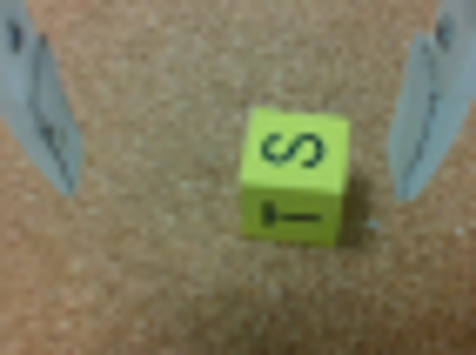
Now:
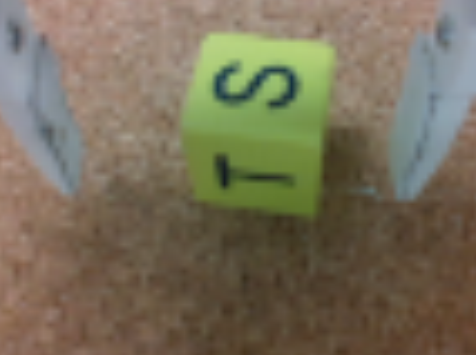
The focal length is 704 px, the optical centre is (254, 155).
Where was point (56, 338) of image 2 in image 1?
[147, 340]
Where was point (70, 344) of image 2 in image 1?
[157, 344]
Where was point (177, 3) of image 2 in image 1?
[217, 75]
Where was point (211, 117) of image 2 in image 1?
[261, 173]
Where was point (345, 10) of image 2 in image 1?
[350, 80]
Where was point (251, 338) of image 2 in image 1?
[292, 337]
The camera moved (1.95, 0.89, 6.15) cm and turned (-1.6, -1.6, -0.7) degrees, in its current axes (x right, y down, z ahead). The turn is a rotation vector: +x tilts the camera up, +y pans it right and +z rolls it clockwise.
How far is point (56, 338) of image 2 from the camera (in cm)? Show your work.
Same point in image 1: (147, 340)
Lens distortion: small
Without the rotation = (147, 340) rotated by (1.6, 1.6, 0.7) degrees = (166, 317)
Parallax in x = 166 - 56 = 110 px
Pixels from centre = 166 - 254 = -88 px
Depth = (focal length * move right - pixels from centre * move ahead) / parallax = (704 * 1.95 - (-88) * 6.15) / 110 = (1372.8 - (-541.2)) / 110 = 1914 / 110 = 17.4 cm
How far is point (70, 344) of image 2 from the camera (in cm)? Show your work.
Same point in image 1: (157, 344)
Lens distortion: small
Without the rotation = (157, 344) rotated by (1.6, 1.6, 0.7) degrees = (175, 321)
Parallax in x = 175 - 70 = 105 px
Pixels from centre = 175 - 254 = -79 px
Depth = (focal length * move right - pixels from centre * move ahead) / parallax = (704 * 1.95 - (-79) * 6.15) / 105 = (1372.8 - (-485.85)) / 105 = 1858.65 / 105 = 17.7 cm
